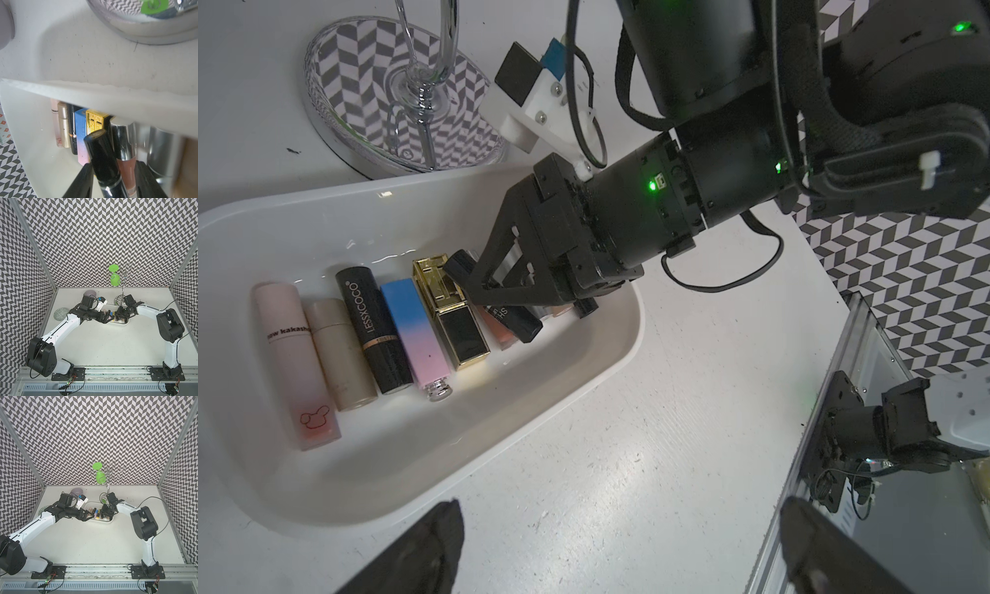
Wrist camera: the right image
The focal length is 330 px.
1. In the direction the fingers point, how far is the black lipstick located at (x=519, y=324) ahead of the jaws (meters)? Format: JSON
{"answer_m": 0.161}
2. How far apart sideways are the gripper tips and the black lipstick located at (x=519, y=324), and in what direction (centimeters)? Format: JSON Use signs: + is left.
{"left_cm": 6.4}
